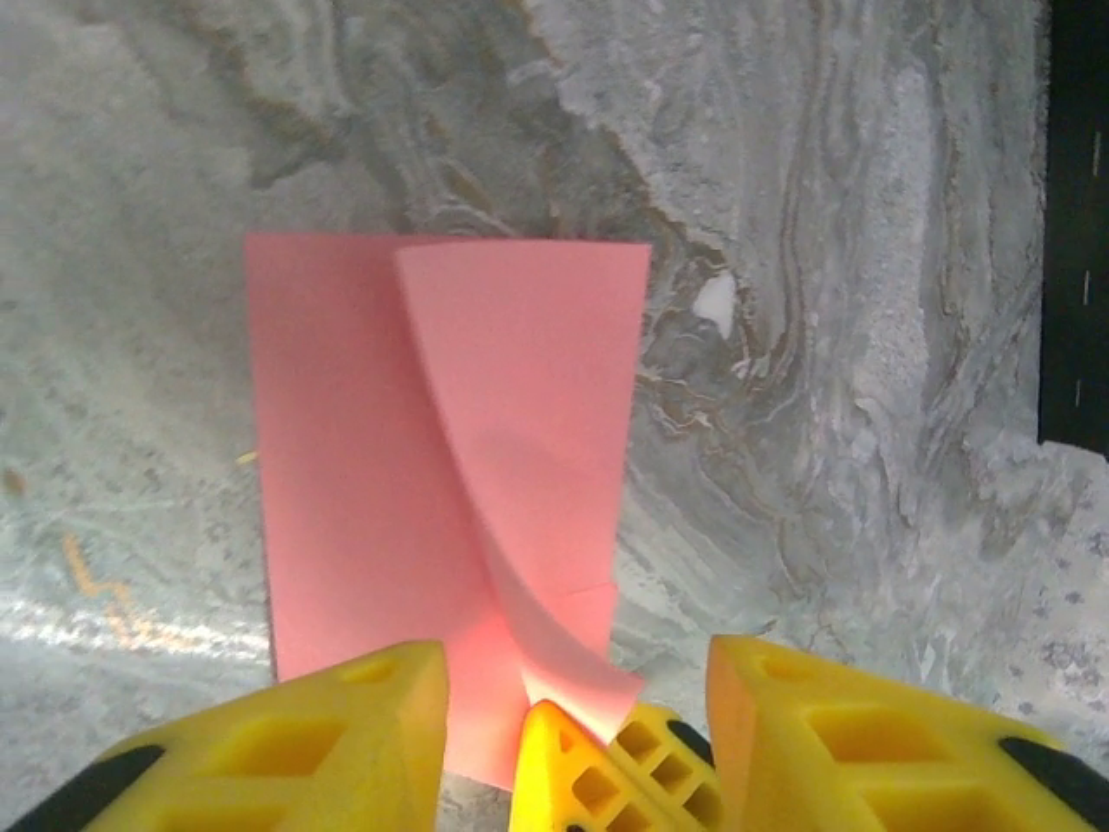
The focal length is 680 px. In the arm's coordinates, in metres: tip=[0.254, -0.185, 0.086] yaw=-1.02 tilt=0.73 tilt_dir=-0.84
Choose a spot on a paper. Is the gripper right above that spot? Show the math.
Paper: at (444, 380)
Spot straight below the gripper: (348, 498)
Offset right in the picture ≈ 0.024 m
Offset up in the picture ≈ 0.023 m
Picture right, in the arm's axes = (cos(yaw), sin(yaw)) = (cos(-1.02), sin(-1.02)) = (0.523, -0.852)
Picture up, in the arm's axes = (-sin(yaw), cos(yaw)) = (0.852, 0.523)
Move = offset right * picture right + offset up * picture up = 0.024 * (0.523, -0.852) + 0.023 * (0.852, 0.523) = (0.032, -0.008) m
Goal = tip + move = (0.254, -0.185) + (0.032, -0.008) = (0.286, -0.193) m
Length of the move = sqrt(0.032^2 + (-0.008)^2) = 0.033 m
Lined up (within 0.02 m)? 0.033 >= 0.02, so no
